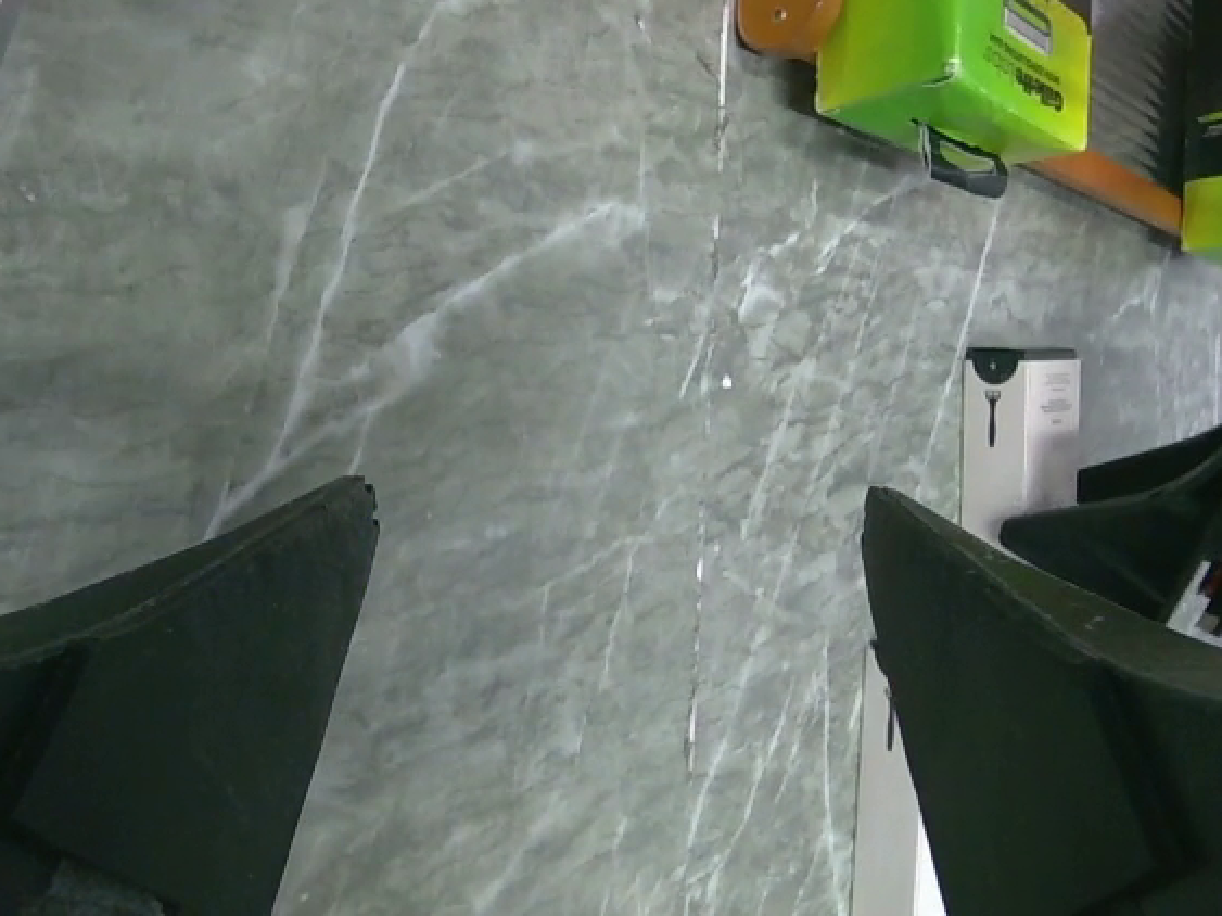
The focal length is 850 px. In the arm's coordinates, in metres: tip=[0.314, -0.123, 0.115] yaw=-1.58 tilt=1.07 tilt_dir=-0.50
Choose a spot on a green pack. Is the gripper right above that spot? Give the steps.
Green pack: pixel (960, 37)
Going straight down, the gripper lands at: (375, 462)
Error right in the image: about 0.148 m
Error up in the image: about 0.131 m
Image right, in the arm's axes = (cos(yaw), sin(yaw)) = (cos(-1.58), sin(-1.58)) = (-0.009, -1.000)
Image up, in the arm's axes = (-sin(yaw), cos(yaw)) = (1.000, -0.009)
Move = error right * image right + error up * image up = 0.148 * (-0.009, -1.000) + 0.131 * (1.000, -0.009) = (0.130, -0.149) m
Target = tip + move = (0.314, -0.123) + (0.130, -0.149) = (0.444, -0.272) m
Length of the move = sqrt(0.130^2 + (-0.149)^2) = 0.198 m
Lined up (within 0.02 m)? 0.198 >= 0.02, so no
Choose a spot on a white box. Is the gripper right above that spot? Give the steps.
White box: pixel (1023, 393)
Going straight down, the gripper lands at: (375, 462)
Error right in the image: about 0.292 m
Error up in the image: about 0.024 m
Image right, in the arm's axes = (cos(yaw), sin(yaw)) = (cos(-1.58), sin(-1.58)) = (-0.009, -1.000)
Image up, in the arm's axes = (-sin(yaw), cos(yaw)) = (1.000, -0.009)
Move = error right * image right + error up * image up = 0.292 * (-0.009, -1.000) + 0.024 * (1.000, -0.009) = (0.021, -0.292) m
Target = tip + move = (0.314, -0.123) + (0.021, -0.292) = (0.335, -0.415) m
Length of the move = sqrt(0.021^2 + (-0.292)^2) = 0.293 m
Lined up (within 0.02 m)? 0.293 >= 0.02, so no
